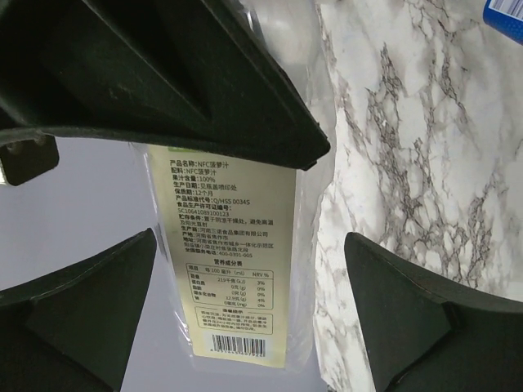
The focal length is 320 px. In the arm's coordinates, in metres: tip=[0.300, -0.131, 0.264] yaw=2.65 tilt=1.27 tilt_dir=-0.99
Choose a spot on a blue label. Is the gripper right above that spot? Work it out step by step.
Blue label: pixel (502, 14)
Spot straight below the gripper: (249, 240)
Gap right in the picture ≈ -0.050 m (measured parallel to the ground, though from here the point appears right of the landing spot)
Gap up in the picture ≈ 0.106 m
Picture right, in the arm's axes = (cos(yaw), sin(yaw)) = (cos(2.65), sin(2.65)) = (-0.882, 0.472)
Picture up, in the arm's axes = (-sin(yaw), cos(yaw)) = (-0.472, -0.882)
Move = gap right * picture right + gap up * picture up = -0.050 * (-0.882, 0.472) + 0.106 * (-0.472, -0.882) = (-0.006, -0.117) m
New position = tip + move = (0.300, -0.131) + (-0.006, -0.117) = (0.294, -0.248) m
Distance to move = sqrt((-0.006)^2 + (-0.117)^2) = 0.117 m
Lined up (within 0.02 m)? 0.117 >= 0.02, so no
